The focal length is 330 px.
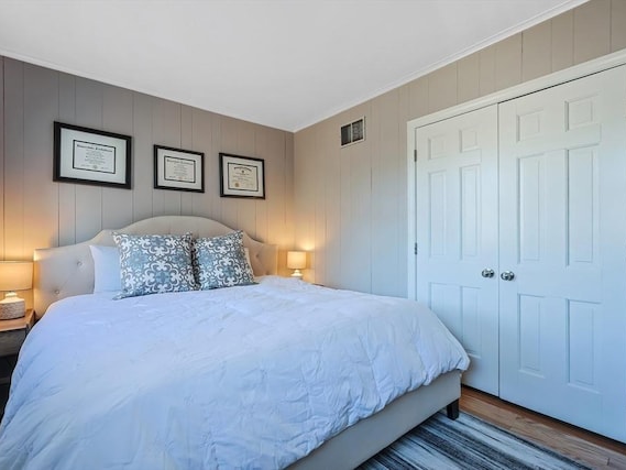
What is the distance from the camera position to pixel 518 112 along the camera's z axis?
2154mm

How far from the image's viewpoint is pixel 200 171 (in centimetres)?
338

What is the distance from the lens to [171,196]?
321cm

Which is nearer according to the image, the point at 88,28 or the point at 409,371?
the point at 409,371

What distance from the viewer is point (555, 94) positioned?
78.5 inches

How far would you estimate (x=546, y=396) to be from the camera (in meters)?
2.03

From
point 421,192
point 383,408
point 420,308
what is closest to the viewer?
point 383,408

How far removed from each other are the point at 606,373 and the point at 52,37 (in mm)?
4030

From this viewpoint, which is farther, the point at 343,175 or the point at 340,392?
the point at 343,175

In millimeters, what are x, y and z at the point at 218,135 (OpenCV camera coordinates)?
(-1016, -1062, 3517)

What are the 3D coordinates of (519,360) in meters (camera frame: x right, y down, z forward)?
(1.37, 0.83, 2.16)

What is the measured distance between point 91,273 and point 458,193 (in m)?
2.94

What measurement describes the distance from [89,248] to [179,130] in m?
1.39

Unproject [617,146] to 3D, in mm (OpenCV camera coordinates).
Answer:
(1642, -474, 1757)

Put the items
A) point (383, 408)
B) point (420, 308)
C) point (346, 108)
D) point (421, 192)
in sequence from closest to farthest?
point (383, 408) < point (420, 308) < point (421, 192) < point (346, 108)

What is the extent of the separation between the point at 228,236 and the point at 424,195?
174 cm

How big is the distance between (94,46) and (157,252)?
152 cm

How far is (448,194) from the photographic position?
2.54m

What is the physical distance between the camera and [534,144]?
2083mm

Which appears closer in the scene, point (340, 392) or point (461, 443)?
point (340, 392)

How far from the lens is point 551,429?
6.30ft

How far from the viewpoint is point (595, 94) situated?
184 centimetres

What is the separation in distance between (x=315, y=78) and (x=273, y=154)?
130 cm
